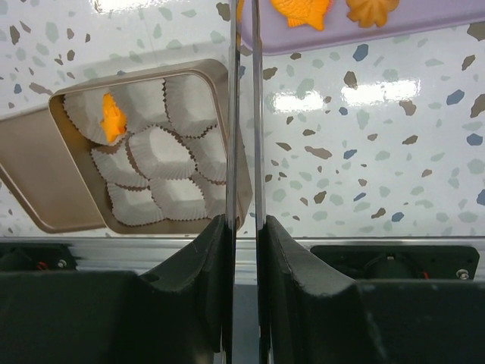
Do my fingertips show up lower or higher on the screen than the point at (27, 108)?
In the picture, the fingertips appear lower than the point at (27, 108).

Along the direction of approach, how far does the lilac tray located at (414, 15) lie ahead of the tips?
Around 19.2 centimeters to go.

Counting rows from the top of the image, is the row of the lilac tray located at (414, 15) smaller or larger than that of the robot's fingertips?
The row number is smaller for the lilac tray located at (414, 15).

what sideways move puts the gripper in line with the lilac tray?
My estimate is 14.3 centimeters right.

